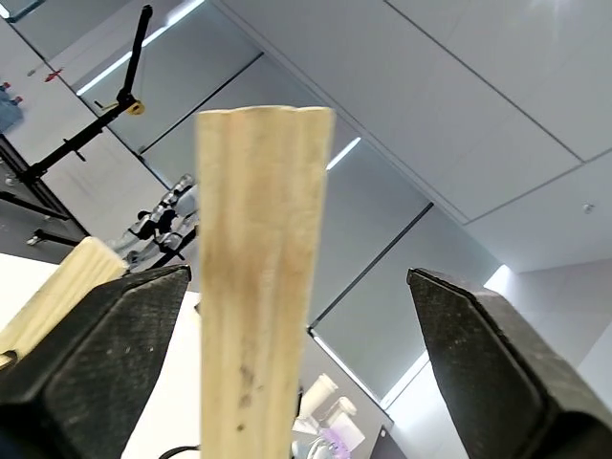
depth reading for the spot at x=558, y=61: 1.26 meters
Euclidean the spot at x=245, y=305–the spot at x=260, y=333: 0.01 meters
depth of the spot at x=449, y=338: 0.07 meters
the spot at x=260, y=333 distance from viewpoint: 0.10 meters
